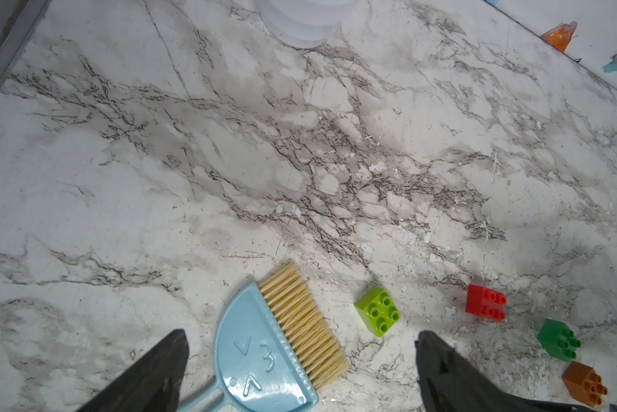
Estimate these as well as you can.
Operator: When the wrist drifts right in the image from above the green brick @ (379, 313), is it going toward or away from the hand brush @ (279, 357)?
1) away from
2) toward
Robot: 1
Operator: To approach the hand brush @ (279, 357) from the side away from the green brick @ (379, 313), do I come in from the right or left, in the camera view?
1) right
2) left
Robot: 2
